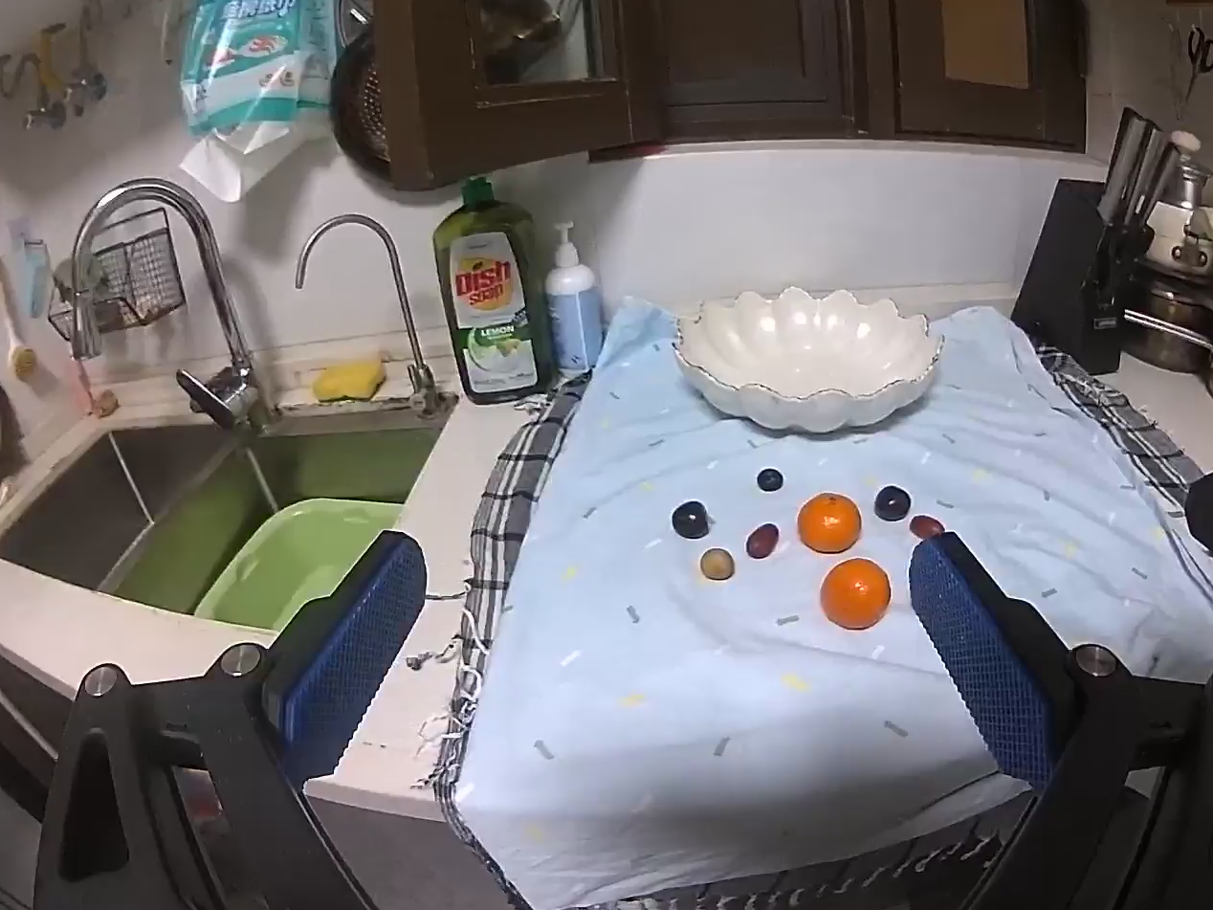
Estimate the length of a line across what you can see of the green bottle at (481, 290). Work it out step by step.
Actual size: about 10.9 cm
Opposite edges: (443, 297), (541, 280)
Apparent size = sqrt((541 - 443)^2 + (297 - 280)^2) = 99 px
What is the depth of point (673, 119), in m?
0.78
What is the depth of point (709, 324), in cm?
68.1
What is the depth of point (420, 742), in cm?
27.0
